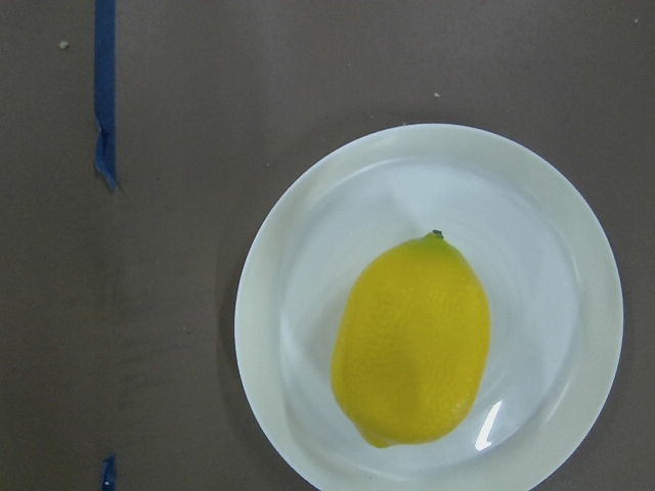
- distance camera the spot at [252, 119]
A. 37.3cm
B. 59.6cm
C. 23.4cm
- C.
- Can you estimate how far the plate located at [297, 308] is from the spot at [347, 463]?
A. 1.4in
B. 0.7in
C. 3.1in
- C.
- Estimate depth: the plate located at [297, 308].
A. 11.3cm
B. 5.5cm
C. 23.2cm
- C.
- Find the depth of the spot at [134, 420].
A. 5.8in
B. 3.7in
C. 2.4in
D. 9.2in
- D.
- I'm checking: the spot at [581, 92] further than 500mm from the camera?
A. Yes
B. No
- B.
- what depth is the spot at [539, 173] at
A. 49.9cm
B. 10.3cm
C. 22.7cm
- C.
